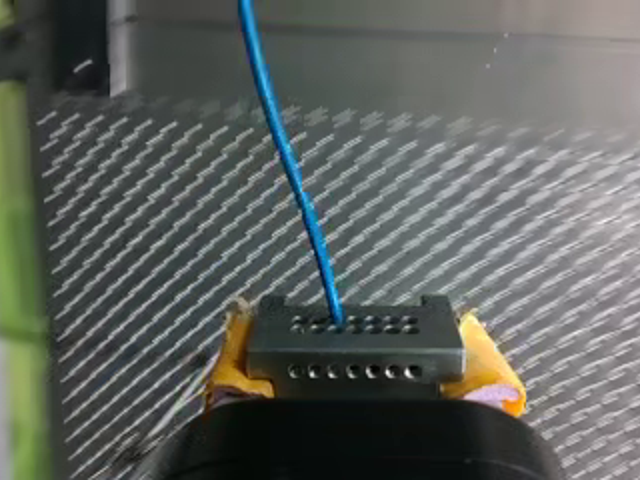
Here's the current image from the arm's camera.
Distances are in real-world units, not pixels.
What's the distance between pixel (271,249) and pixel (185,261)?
7.3 centimeters
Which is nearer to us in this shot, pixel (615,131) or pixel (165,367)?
pixel (615,131)
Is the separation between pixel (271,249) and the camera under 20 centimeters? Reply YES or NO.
NO
